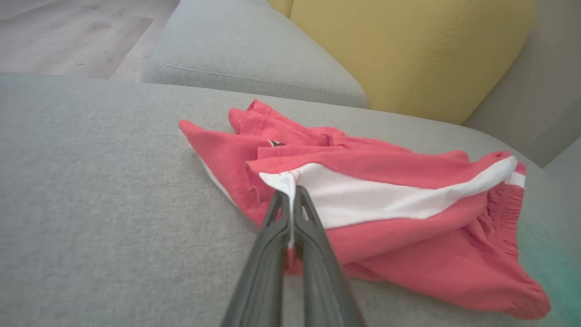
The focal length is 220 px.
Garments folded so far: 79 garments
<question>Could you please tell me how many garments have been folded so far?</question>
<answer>So far, 79 garments have been folded.</answer>
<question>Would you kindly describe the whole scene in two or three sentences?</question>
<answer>A crumpled red piece of clothing with white sections lies on a grey upholstered surface that looks like a sofa. Dark gripper fingers reach in from the bottom of the view towards the cloth. Behind it are a grey cushion, a yellow cushion and a bit of light wood-look floor.</answer>
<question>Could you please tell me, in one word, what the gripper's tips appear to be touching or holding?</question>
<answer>Fabric</answer>
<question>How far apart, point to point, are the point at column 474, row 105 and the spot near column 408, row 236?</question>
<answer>29.1 inches</answer>
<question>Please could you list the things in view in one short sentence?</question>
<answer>I can see a red and white garment, a grey sofa-like surface, grey and yellow cushions, a light floor and dark gripper fingers.</answer>
